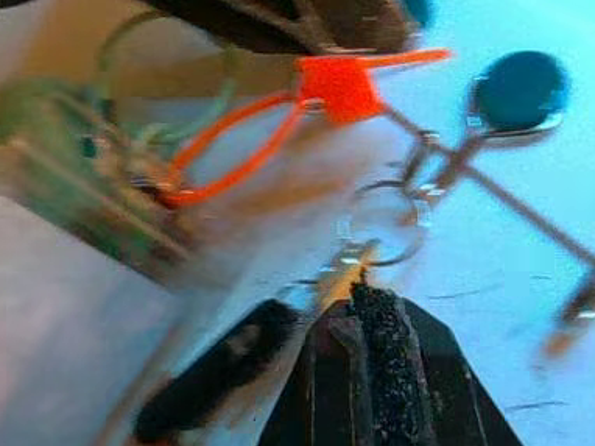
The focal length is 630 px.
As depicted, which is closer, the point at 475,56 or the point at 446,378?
the point at 446,378

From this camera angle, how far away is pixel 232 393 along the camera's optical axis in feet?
0.42

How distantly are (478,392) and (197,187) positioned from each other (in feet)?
0.32

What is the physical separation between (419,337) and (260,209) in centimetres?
7.4

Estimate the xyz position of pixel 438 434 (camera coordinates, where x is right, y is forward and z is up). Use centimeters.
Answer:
(1.6, 7.2, -2.4)

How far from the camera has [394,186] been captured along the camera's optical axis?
0.14 m

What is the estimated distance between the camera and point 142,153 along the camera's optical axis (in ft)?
0.52

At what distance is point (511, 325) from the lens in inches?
4.79

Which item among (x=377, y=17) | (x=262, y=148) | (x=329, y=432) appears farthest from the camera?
(x=262, y=148)

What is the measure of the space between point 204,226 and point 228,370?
0.04 m

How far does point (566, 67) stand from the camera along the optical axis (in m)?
0.14

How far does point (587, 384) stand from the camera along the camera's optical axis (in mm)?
113

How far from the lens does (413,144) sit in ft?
0.48

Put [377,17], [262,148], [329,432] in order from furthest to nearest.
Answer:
[262,148], [377,17], [329,432]

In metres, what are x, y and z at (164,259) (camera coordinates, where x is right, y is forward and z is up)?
(-0.034, 0.160, -0.009)

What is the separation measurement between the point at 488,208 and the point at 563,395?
4.2 cm

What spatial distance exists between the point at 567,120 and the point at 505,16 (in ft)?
0.11

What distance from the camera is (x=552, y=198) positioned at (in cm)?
13.1

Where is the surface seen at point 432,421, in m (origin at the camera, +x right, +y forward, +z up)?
(0.016, 0.073, -0.023)

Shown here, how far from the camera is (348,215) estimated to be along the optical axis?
14.7 centimetres

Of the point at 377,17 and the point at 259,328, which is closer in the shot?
the point at 377,17

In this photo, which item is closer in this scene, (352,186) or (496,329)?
(496,329)
